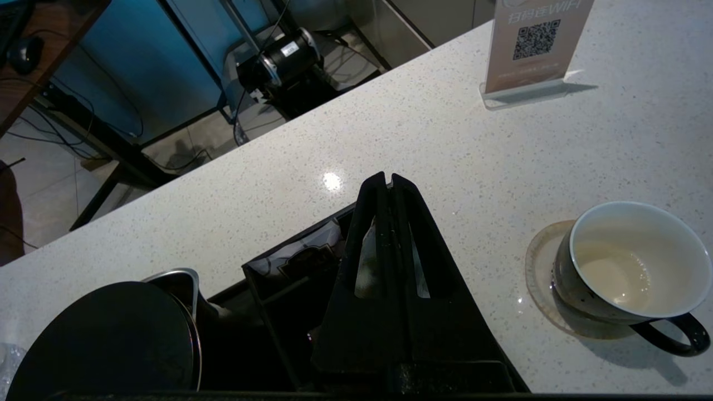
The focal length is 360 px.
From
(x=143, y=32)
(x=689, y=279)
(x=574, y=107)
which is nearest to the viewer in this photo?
(x=689, y=279)

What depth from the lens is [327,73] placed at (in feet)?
4.374

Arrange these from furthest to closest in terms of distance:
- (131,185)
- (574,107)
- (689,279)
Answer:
(131,185)
(574,107)
(689,279)

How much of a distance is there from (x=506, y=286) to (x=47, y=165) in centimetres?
202.5

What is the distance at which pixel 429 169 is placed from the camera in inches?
17.48

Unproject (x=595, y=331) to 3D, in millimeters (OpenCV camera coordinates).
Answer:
(223, 120, 333)

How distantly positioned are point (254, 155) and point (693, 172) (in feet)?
1.695

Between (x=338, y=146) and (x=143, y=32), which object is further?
(x=143, y=32)

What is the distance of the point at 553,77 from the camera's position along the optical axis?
45.3cm

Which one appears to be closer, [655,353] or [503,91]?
[655,353]

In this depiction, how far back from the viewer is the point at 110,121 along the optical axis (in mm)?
1498

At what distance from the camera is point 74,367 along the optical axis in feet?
0.686

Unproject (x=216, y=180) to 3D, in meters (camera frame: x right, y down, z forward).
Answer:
(-0.190, -0.032, 0.492)

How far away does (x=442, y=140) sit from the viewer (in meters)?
0.460

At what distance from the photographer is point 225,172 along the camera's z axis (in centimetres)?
49.5

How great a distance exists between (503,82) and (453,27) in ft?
1.805

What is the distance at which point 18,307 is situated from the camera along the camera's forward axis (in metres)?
0.461

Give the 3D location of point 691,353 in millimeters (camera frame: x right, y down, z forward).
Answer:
(245, 110, 261)

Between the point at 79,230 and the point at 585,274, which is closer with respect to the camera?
the point at 585,274

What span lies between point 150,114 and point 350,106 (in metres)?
1.391

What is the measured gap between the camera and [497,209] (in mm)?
406

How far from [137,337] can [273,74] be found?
103.7 cm

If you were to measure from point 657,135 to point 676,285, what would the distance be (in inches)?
8.51
